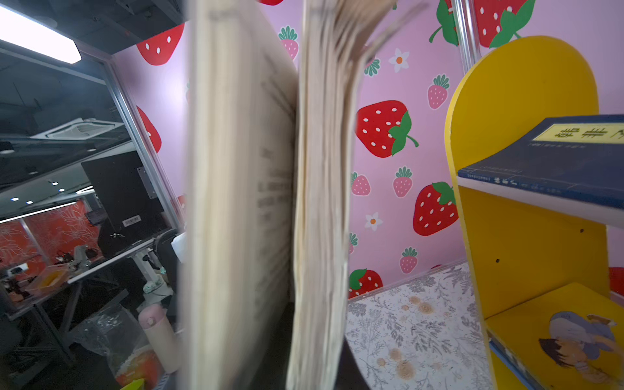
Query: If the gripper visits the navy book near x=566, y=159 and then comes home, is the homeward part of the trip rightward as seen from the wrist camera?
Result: No
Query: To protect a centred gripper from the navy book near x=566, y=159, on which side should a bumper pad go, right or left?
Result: Right
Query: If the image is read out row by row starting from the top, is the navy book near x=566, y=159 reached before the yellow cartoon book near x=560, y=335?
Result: Yes
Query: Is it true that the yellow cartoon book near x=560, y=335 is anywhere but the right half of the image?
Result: No
